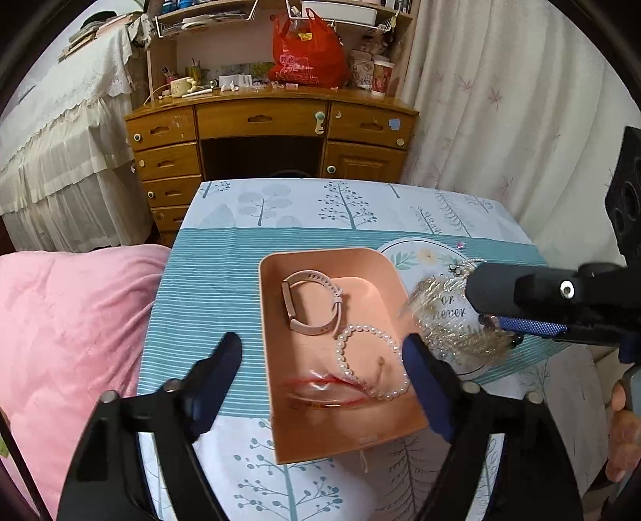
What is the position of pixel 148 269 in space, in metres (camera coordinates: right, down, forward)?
(-0.347, -0.004, 0.414)

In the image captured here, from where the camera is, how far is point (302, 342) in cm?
22.1

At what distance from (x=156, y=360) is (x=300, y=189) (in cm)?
32.0

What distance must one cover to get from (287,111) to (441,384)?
3.017ft

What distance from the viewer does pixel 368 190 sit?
1.327 feet

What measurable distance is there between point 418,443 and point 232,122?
99.6 cm

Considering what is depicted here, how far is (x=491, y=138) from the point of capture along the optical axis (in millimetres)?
480

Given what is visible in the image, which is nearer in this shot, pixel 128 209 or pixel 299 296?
pixel 299 296

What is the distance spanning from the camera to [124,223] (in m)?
0.89

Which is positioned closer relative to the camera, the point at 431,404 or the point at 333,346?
the point at 431,404

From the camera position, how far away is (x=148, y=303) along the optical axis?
39.4cm

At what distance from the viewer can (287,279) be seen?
24.6cm

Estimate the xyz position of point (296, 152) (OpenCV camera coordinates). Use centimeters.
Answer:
(-10.1, -51.9, 98.3)

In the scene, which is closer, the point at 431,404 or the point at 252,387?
the point at 431,404

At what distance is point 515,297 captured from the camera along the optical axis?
0.07m

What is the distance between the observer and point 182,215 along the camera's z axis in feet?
3.40

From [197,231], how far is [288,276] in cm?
15.7

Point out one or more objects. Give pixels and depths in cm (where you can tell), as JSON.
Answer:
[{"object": "pearl bracelet", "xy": [371, 361]}, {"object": "wooden desk", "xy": [265, 132], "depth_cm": 79.7}, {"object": "pink quilt", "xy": [72, 329]}, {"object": "blurred red bead bracelet", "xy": [325, 387]}, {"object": "pink watch band", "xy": [311, 307]}, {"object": "pink tray", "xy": [281, 361], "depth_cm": 19.8}]
